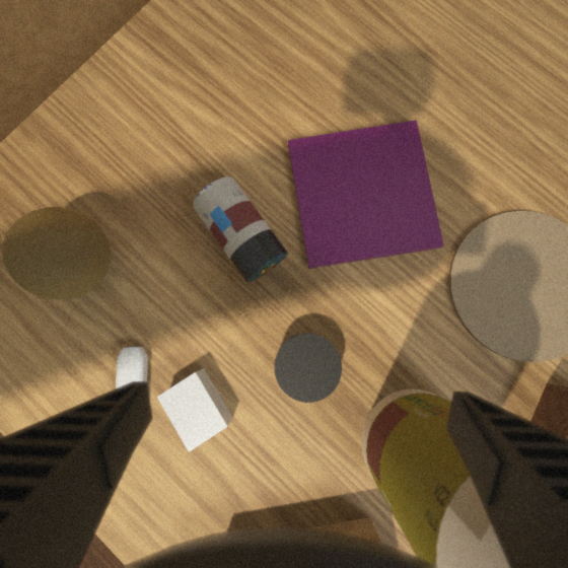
Measured from the camera, the coaster at column 514, row 285 is nine inches away.
The tile at column 364, row 194 has a depth from the camera of ten inches.
The block at column 196, row 409 has a depth from the camera of eight inches.
Relative to the camera, the battery at column 239, row 228 is deeper than the bottle at column 428, row 482 by three inches.
The range from the camera to the ball at column 56, row 253 is eight inches.
Measured from the camera, pixel column 115, row 42 is eleven inches away.
